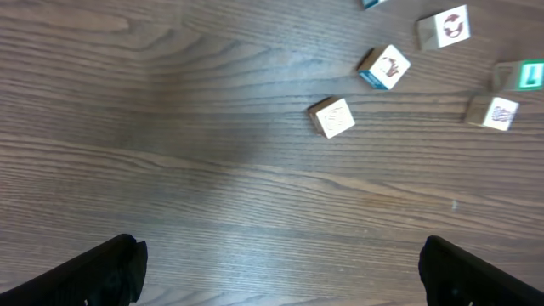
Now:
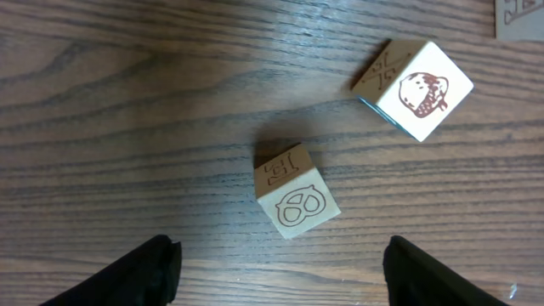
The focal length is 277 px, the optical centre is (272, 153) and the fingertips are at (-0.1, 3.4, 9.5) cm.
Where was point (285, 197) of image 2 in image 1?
[329, 112]
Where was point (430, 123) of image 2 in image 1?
[393, 80]
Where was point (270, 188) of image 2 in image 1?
[322, 108]
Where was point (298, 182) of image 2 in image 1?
[335, 105]
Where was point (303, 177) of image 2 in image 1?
[337, 102]
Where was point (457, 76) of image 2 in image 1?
[403, 60]
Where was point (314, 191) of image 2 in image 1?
[342, 110]
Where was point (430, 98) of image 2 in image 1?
[392, 68]
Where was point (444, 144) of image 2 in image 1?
[404, 103]
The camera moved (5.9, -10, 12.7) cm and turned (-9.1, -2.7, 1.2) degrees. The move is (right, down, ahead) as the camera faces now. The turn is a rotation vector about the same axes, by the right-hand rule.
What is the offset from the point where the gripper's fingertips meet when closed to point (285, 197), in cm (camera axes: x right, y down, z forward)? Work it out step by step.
In image 1: (329, 112)
Lens distortion: small
With the camera's turn undone = (329, 112) rotated by (9.1, 2.7, -1.2) degrees = (344, 63)
Shift in y = 63 - 197 = -134 px
Pixels from centre = 63 - 153 = -90 px
Depth = (focal length * move down - pixels from centre * move ahead) / shift = (277 * (-10) - (-90) * 12.7) / (-134) = (-2770 - (-1143)) / (-134) = -1627 / (-134) = 12.1 cm
Right of the camera = (x - centre x) * depth / focal length = (285 - 272) * 12.1 / 277 = 0.6 cm
Down from the camera = (y - centre y) * depth / focal length = (197 - 153) * 12.1 / 277 = 1.9 cm
From the fingertips = (right, down, depth) - fingertips = (0.6, 1.9, 12.1) - (-0.1, 3.4, 9.5) = (0.7, -1.5, 2.6) cm
Would the fingertips close on that exact spot? no
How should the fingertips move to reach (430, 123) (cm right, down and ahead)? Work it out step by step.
In image 1: (393, 80)
Lens distortion: small
With the camera's turn undone = (393, 80) rotated by (9.1, 2.7, -1.2) degrees = (414, 25)
Shift in y = 25 - 123 = -98 px
Pixels from centre = 25 - 153 = -128 px
Depth = (focal length * move down - pixels from centre * move ahead) / shift = (277 * (-10) - (-128) * 12.7) / (-98) = (-2770 - (-1625.6)) / (-98) = -1144.4 / (-98) = 11.7 cm
Right of the camera = (x - centre x) * depth / focal length = (430 - 272) * 11.7 / 277 = 6.7 cm
Down from the camera = (y - centre y) * depth / focal length = (123 - 153) * 11.7 / 277 = -1.3 cm
From the fingertips = (right, down, depth) - fingertips = (6.7, -1.3, 11.7) - (-0.1, 3.4, 9.5) = (6.8, -4.7, 2.2) cm
Would the fingertips close on that exact spot? no
